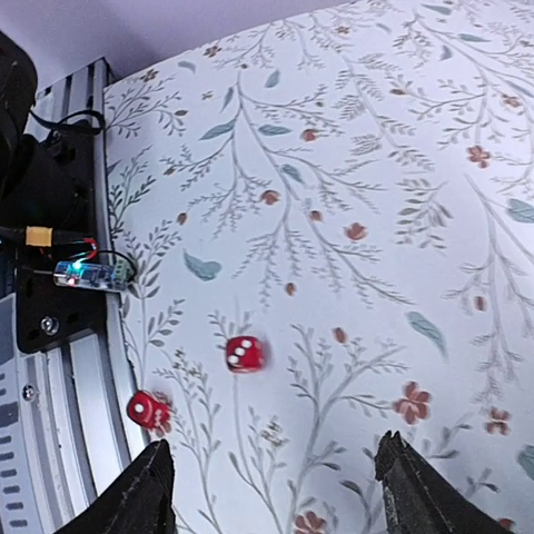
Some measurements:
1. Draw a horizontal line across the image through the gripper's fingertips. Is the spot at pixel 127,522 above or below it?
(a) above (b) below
b
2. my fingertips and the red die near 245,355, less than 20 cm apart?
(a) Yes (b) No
a
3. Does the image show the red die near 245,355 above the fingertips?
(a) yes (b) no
a
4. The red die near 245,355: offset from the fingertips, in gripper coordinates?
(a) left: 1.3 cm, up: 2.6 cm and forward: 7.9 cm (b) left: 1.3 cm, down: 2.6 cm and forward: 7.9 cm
b
